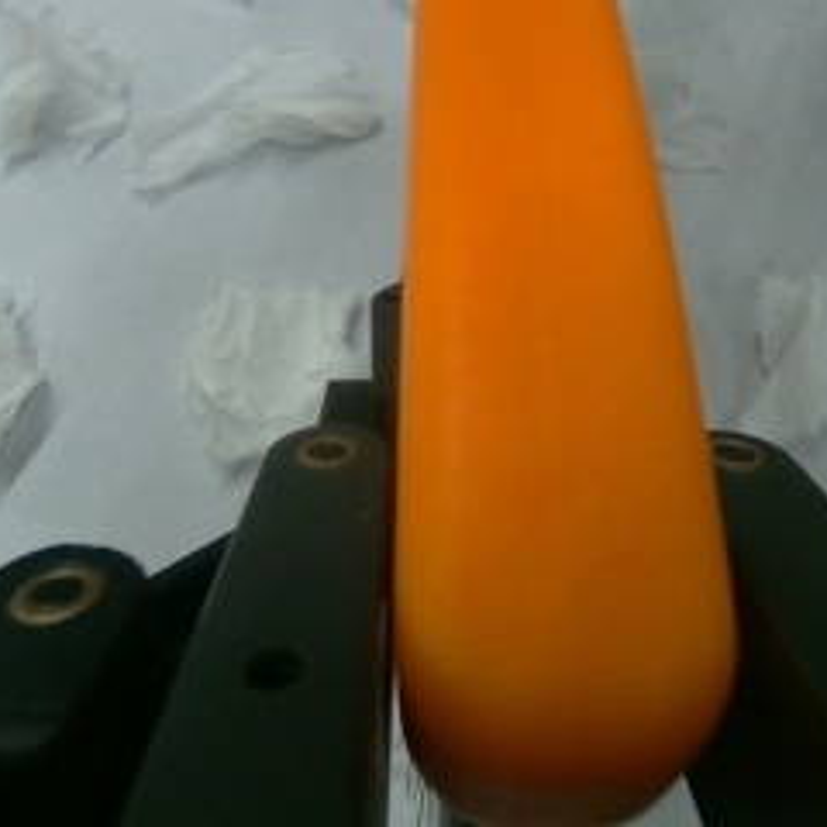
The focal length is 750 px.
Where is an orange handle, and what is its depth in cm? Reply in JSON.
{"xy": [566, 642], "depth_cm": 6.0}
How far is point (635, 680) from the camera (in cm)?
5.9
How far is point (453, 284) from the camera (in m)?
0.074
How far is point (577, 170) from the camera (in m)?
0.078
